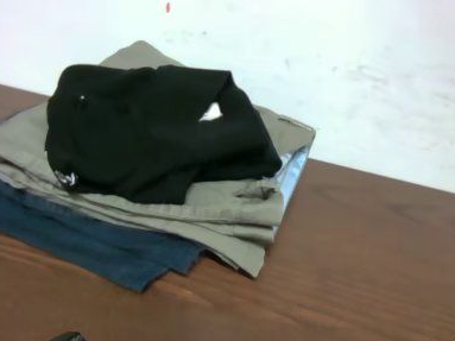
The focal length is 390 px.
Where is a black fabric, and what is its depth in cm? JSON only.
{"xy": [132, 146], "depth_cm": 33.4}
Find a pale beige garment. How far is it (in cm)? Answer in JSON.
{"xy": [232, 209], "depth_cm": 33.6}
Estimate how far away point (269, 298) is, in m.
0.339
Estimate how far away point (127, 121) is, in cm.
34.9
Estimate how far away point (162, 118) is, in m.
0.374
